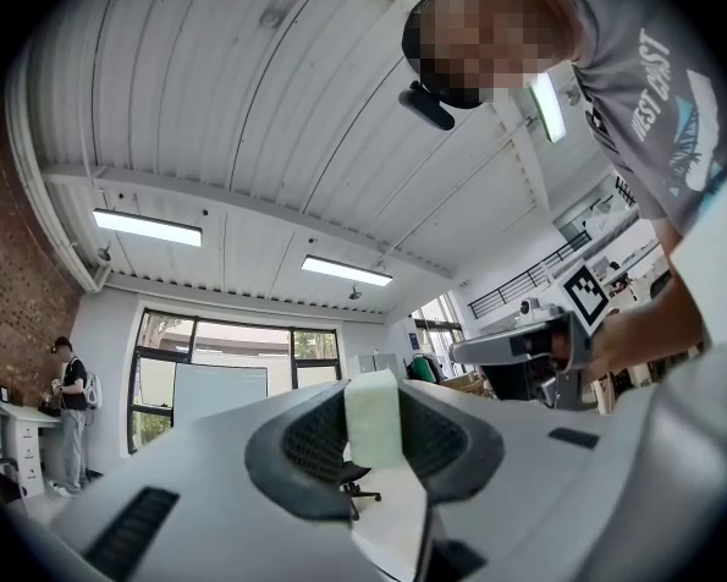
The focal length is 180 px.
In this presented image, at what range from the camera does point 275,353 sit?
10.055 ft

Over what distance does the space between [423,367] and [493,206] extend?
334.5 cm

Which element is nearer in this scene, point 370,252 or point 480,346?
point 480,346

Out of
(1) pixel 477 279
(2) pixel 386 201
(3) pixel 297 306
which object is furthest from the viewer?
(1) pixel 477 279

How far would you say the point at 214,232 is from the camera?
1.666 meters

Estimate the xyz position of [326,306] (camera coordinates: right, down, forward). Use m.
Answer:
(-0.735, 0.307, 3.649)

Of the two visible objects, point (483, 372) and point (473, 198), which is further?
point (473, 198)

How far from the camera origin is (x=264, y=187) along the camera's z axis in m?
1.423

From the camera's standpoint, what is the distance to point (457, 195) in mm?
1828

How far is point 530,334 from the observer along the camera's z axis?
0.141m

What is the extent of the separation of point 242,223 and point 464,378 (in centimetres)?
439.7

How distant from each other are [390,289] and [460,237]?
60.92 inches

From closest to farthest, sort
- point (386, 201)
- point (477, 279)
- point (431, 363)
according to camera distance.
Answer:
1. point (386, 201)
2. point (431, 363)
3. point (477, 279)

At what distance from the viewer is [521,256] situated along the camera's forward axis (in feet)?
20.295

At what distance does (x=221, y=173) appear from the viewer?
1.186 metres

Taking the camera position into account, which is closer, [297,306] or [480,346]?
[480,346]

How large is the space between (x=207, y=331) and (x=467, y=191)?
14.040 ft

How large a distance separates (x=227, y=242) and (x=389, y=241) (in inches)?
77.84

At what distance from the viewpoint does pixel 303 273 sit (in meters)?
2.608

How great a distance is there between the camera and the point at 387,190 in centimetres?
169.7

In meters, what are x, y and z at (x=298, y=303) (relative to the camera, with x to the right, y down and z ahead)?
(-1.216, 0.241, 3.355)

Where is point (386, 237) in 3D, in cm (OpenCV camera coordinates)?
(29.5, -68.0, 229.1)

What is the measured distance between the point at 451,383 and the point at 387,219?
3.391 metres
